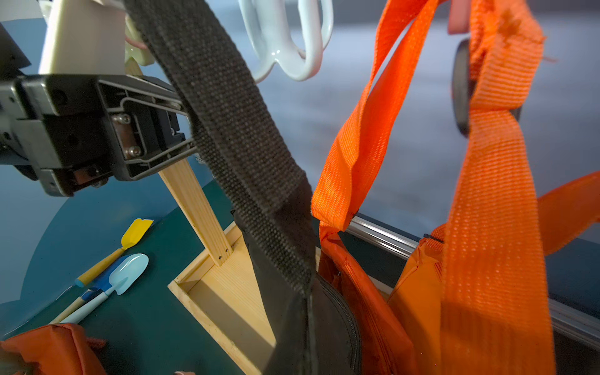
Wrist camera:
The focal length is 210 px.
Check if the spot at (521, 304) is closer to camera than the spot at (128, 352). Reply YES or NO.
Answer: YES
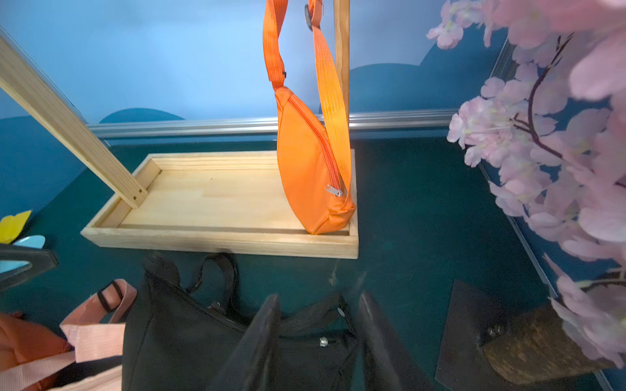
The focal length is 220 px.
Check if the spot at (106, 374) is closer to camera than the spot at (554, 198). Reply YES or NO.
Answer: NO
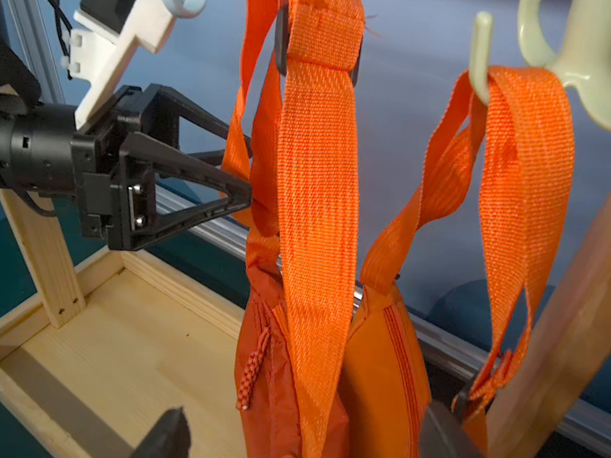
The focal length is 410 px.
Check if the spot at (342, 25) is closer to camera than the orange bag at (379, 428). Reply YES or NO.
Answer: YES
